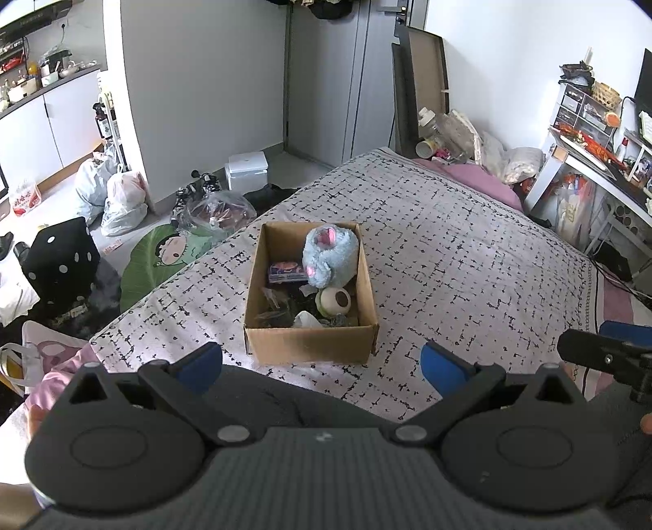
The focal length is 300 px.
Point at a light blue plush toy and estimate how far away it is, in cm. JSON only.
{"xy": [330, 255], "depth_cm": 41.7}
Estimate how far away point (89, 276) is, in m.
0.952
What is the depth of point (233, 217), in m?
1.229
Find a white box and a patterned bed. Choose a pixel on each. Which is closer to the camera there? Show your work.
White box: at (247, 171), depth: about 137.4 cm
Patterned bed: at (448, 253), depth: about 57.0 cm
Compare the depths: 57.0 < 137.4
Answer: patterned bed
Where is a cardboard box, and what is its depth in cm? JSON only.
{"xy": [310, 347], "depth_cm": 35.4}
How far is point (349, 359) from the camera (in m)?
0.388
